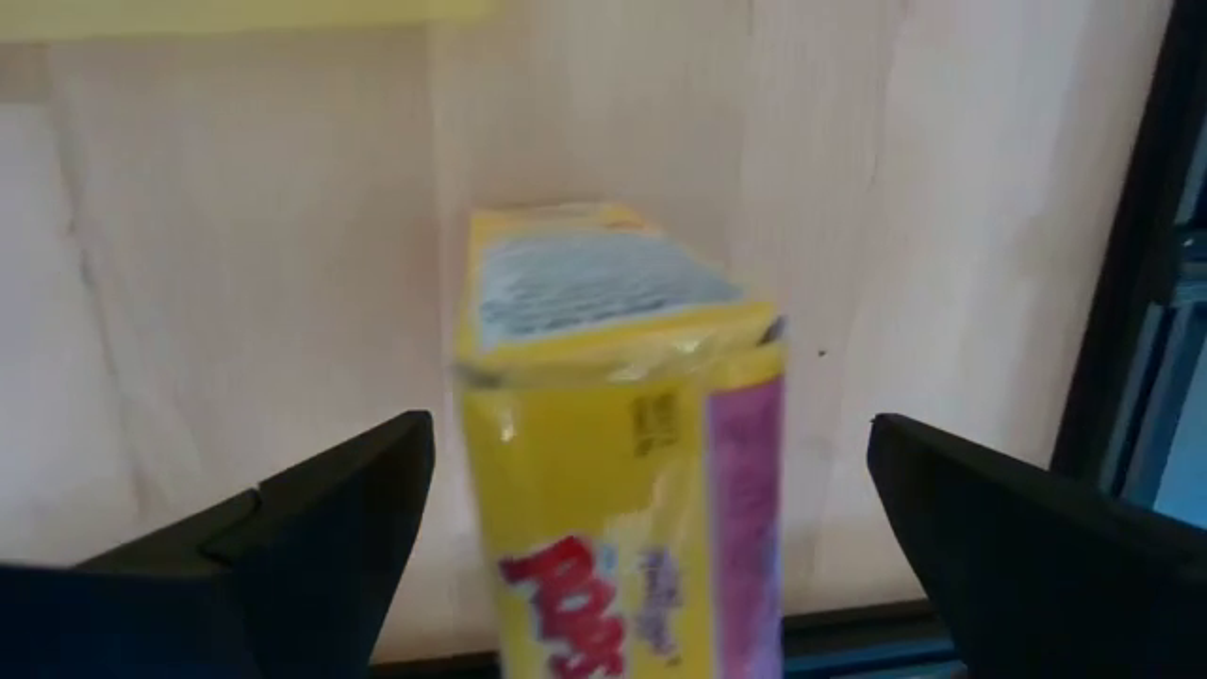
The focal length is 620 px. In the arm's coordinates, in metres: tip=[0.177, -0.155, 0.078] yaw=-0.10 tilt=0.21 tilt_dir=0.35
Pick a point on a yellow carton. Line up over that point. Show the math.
Yellow carton: at (623, 349)
Spot straight below the gripper: (659, 439)
Gap right in the image ≈ -0.014 m
Gap up in the image ≈ 0.026 m
Image right, in the arm's axes = (cos(yaw), sin(yaw)) = (cos(-0.10), sin(-0.10)) = (0.995, -0.100)
Image up, in the arm's axes = (-sin(yaw), cos(yaw)) = (0.100, 0.995)
Move = gap right * image right + gap up * image up = -0.014 * (0.995, -0.100) + 0.026 * (0.100, 0.995) = (-0.011, 0.027) m
Goal = tip + move = (0.177, -0.155) + (-0.011, 0.027) = (0.166, -0.128) m
Distance to move = sqrt((-0.011)^2 + 0.027^2) = 0.029 m
Lined up to begin with (within 0.02 m)? 0.029 >= 0.02, so no
